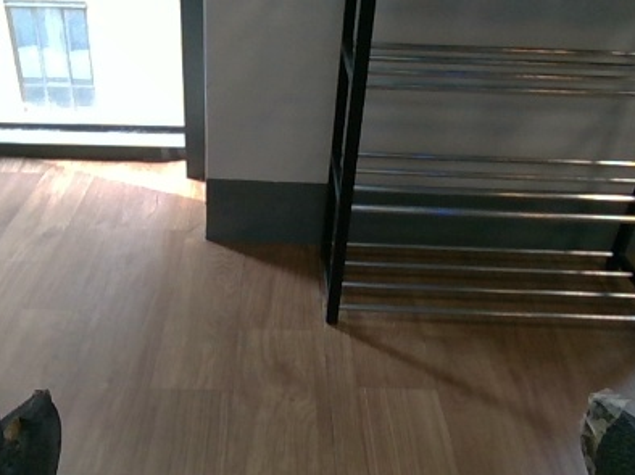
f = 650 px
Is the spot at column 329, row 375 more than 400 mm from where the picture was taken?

yes

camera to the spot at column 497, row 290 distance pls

99.8 cm, roughly.

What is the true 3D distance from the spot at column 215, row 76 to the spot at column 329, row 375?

approx 49.9 cm

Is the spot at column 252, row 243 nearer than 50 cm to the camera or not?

no

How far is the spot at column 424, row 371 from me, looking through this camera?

Its depth is about 85.7 cm.

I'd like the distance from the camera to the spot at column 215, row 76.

It's 101.1 cm away.

